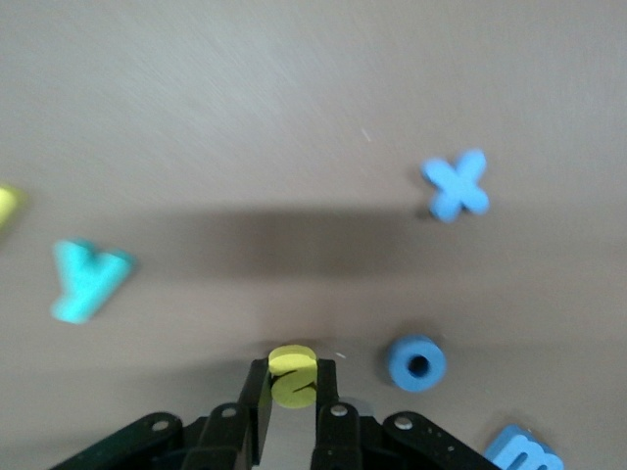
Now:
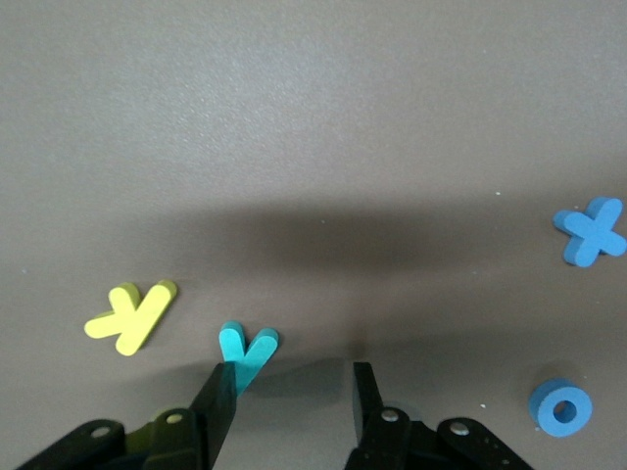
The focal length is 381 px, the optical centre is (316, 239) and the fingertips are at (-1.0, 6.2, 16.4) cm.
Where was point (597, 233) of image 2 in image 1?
[460, 186]
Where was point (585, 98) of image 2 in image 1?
[457, 62]
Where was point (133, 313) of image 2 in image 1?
out of view
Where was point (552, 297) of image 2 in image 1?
[414, 250]
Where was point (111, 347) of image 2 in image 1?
out of view
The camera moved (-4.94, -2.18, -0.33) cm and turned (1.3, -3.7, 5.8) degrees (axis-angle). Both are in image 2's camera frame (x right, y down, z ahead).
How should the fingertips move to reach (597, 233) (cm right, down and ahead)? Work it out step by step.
In image 1: (460, 186)
Lens distortion: small
Corrected for the turn = (460, 186) rotated by (-1.3, 3.7, -5.8) degrees = (482, 178)
Shift in x = 482 − 597 = -115 px
Pixels from centre = 482 − 316 = 166 px
Depth = (focal length × move right − pixels from centre × move ahead) / shift = (381 × (-4.94) − 166 × (-0.33)) / (-115) = (-1882.14 − (-54.78)) / (-115) = -1827.36 / (-115) = 15.9 cm
Right of the camera ≈ 11.9 cm
Down from the camera ≈ -0.2 cm
From the fingertips = (right, down, depth) − fingertips = (11.9, -0.2, 15.9) − (-1.0, 6.2, 16.4) = (12.9, -6.4, -0.5) cm
Between the fingers? no
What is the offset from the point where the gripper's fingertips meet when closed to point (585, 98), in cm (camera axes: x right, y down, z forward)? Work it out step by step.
In image 1: (457, 62)
Lens distortion: small
Corrected for the turn = (457, 62) rotated by (-1.3, 3.7, -5.8) degrees = (465, 53)
Shift in x = 465 − 585 = -120 px
Pixels from centre = 465 − 316 = 149 px
Depth = (focal length × move right − pixels from centre × move ahead) / shift = (381 × (-4.94) − 149 × (-0.33)) / (-120) = (-1882.14 − (-49.17)) / (-120) = -1832.97 / (-120) = 15.3 cm
Right of the camera ≈ 11.0 cm
Down from the camera ≈ -5.7 cm
From the fingertips = (right, down, depth) − fingertips = (11.0, -5.7, 15.3) − (-1.0, 6.2, 16.4) = (12.0, -11.9, -1.1) cm
Between the fingers? no
